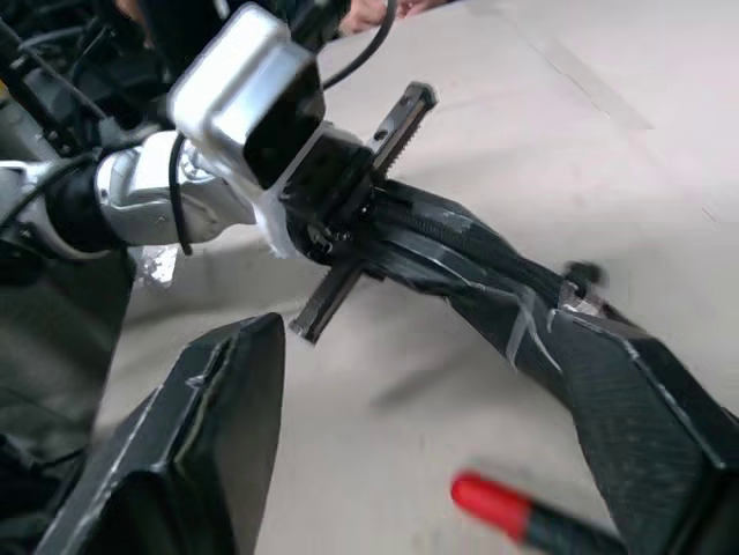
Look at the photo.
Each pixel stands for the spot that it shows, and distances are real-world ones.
dist pixel [366, 423] to pixel [188, 287]?
18.7 centimetres.
What's the distance from my viewpoint to pixel [188, 287]?
34.5 centimetres.
What is the depth value of pixel [366, 423]?
23.4 centimetres.
Check if pixel [172, 180] is closer to camera than pixel [185, 320].
Yes.
Could you estimate how far pixel [186, 276] is from the camera?
35.3 centimetres.
